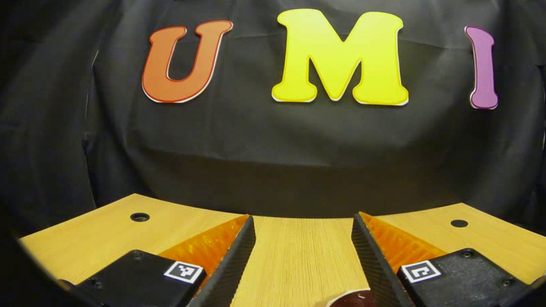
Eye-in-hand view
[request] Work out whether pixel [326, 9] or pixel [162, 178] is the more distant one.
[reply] pixel [162, 178]
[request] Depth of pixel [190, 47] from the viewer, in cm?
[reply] 51.8
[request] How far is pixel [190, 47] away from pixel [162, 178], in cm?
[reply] 42.6
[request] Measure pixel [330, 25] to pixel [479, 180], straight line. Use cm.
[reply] 67.4
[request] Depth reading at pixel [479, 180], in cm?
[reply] 41.0
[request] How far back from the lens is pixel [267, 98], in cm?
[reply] 50.0
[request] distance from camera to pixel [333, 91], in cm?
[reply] 47.7
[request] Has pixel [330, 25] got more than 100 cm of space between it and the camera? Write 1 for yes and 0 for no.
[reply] 0
